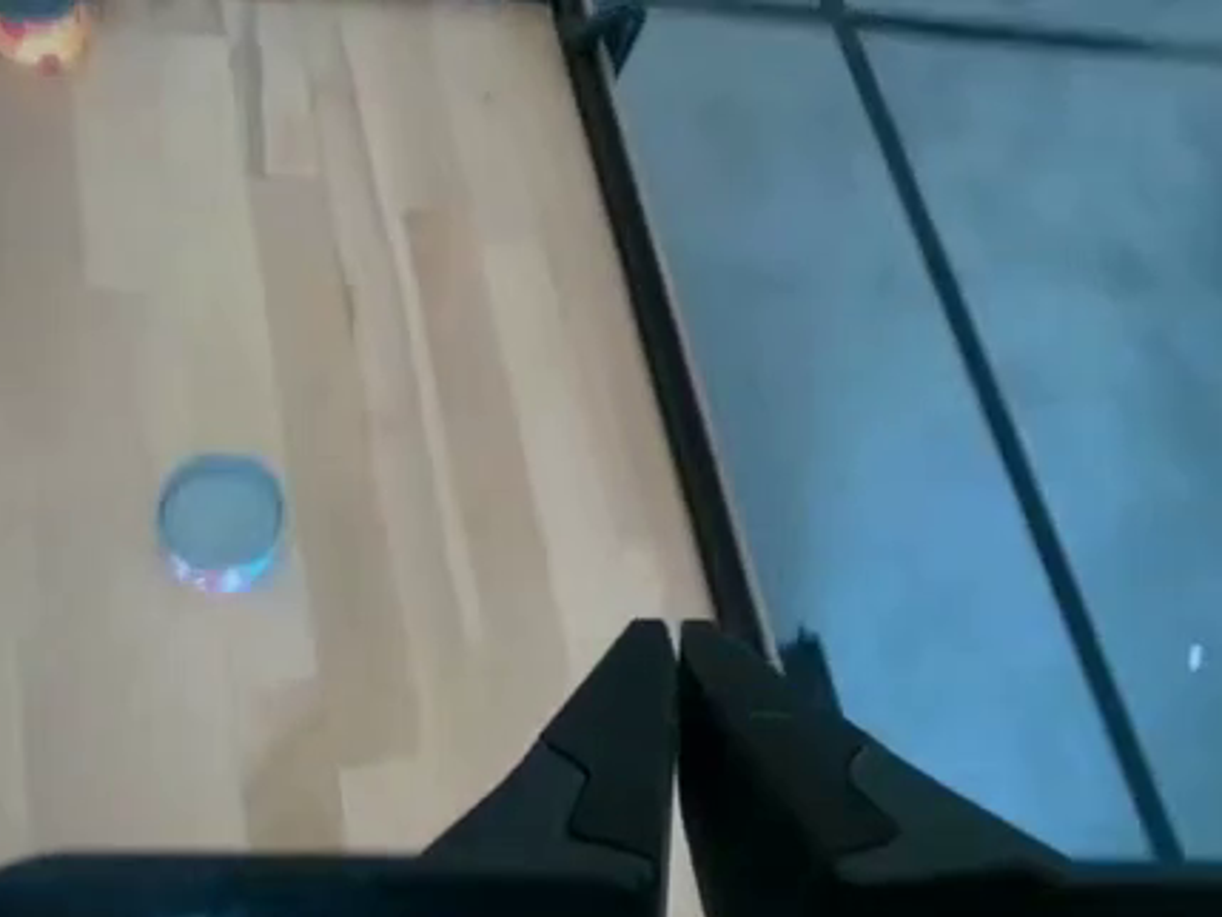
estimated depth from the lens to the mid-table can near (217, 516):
19 inches
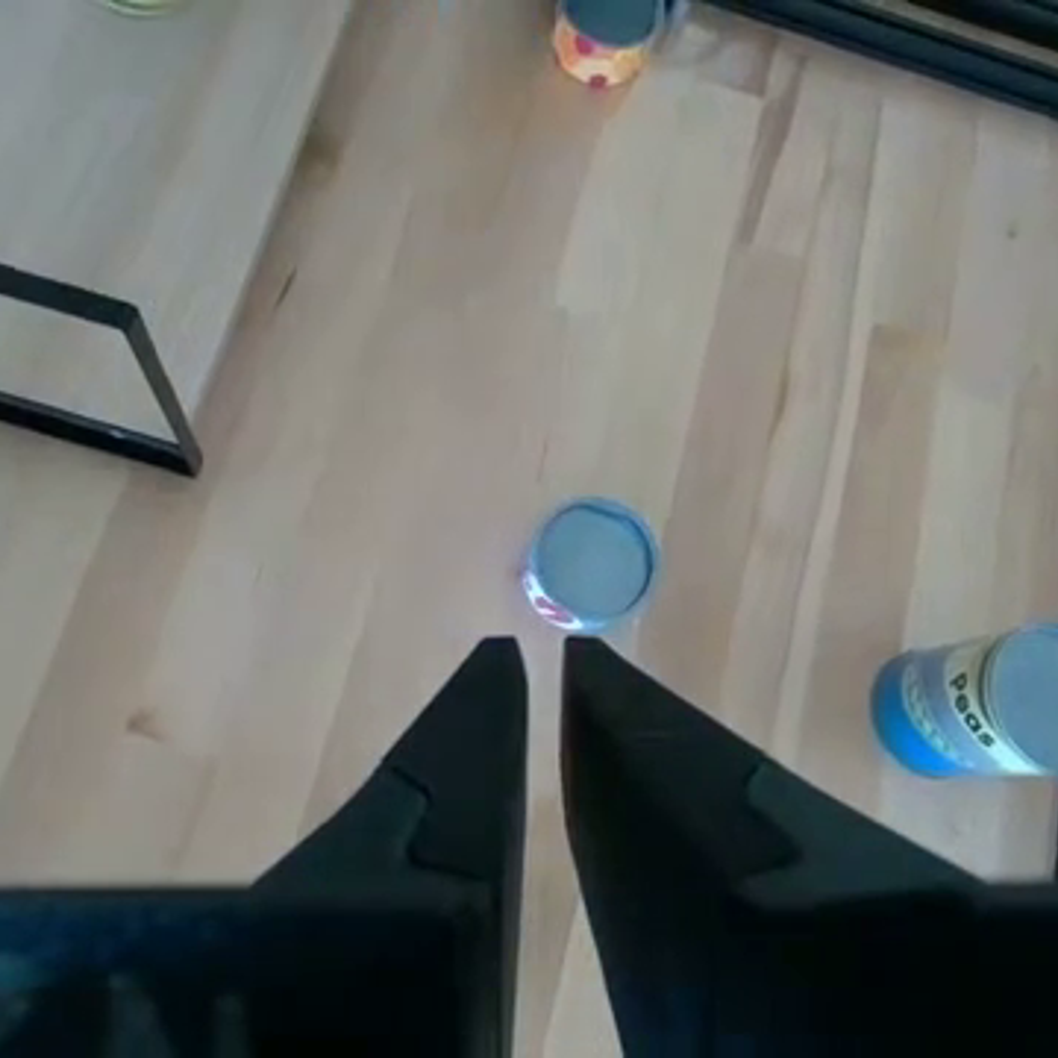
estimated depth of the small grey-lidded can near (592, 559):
19 inches
